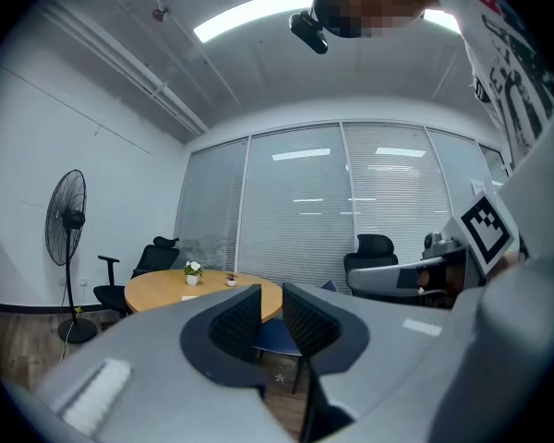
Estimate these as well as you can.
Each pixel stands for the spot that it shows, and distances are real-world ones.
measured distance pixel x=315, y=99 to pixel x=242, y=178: 1.49 meters.
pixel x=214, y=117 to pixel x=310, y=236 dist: 2.48 meters.
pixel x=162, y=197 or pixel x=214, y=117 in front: Pixel x=162, y=197.
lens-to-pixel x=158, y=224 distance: 1.60 meters.
